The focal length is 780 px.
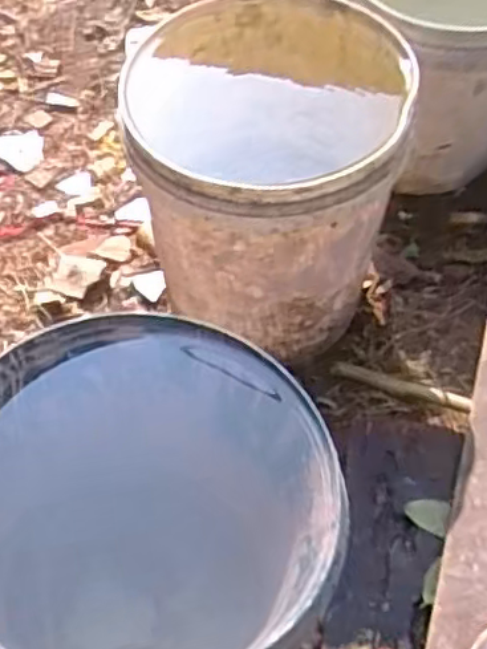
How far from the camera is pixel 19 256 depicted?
1156mm

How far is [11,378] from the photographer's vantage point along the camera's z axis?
24.27 inches

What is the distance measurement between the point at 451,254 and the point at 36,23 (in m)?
0.896

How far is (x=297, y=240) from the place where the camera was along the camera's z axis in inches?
32.12

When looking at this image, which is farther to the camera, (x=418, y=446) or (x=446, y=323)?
(x=446, y=323)

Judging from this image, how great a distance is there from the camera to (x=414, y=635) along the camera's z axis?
789 millimetres

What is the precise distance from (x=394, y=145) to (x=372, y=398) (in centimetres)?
34.2

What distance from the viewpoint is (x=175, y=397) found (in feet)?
2.335

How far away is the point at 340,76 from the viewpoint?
3.039ft

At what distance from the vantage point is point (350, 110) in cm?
91.7

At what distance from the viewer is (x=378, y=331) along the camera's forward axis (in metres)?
1.076

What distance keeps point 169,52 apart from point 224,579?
59.9 cm

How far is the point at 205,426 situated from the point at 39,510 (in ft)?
0.624

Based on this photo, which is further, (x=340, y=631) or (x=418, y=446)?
(x=418, y=446)

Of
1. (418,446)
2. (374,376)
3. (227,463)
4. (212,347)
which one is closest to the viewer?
(212,347)

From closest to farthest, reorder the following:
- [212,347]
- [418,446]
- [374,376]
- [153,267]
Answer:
1. [212,347]
2. [418,446]
3. [374,376]
4. [153,267]

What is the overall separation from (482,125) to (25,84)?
781 mm

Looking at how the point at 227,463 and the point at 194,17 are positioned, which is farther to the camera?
the point at 194,17

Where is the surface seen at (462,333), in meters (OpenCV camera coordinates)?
(0.285, 0.013, 1.051)

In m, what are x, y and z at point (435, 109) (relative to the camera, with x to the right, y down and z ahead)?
(0.248, -0.278, 1.048)

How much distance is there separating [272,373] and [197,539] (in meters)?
0.225

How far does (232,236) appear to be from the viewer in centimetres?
81.0

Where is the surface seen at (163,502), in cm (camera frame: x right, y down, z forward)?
(-7.9, 17.5, 76.0)
